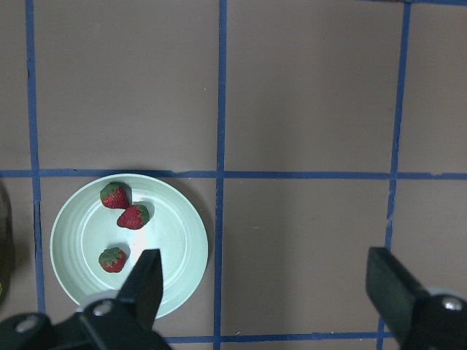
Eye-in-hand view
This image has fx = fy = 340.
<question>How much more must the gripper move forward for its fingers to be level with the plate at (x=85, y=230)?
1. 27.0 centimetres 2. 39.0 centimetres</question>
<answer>1. 27.0 centimetres</answer>
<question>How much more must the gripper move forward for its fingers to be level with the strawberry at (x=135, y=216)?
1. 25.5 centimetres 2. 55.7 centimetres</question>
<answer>1. 25.5 centimetres</answer>
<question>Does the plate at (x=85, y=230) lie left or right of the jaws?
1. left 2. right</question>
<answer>1. left</answer>
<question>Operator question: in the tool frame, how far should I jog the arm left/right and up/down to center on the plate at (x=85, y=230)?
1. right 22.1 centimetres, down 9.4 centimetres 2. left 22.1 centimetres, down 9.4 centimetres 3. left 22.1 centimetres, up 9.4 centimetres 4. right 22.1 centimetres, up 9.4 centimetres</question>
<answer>2. left 22.1 centimetres, down 9.4 centimetres</answer>
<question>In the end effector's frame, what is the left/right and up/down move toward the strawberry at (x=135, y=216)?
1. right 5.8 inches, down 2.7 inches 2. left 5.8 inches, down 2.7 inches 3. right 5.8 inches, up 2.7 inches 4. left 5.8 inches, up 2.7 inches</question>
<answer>2. left 5.8 inches, down 2.7 inches</answer>
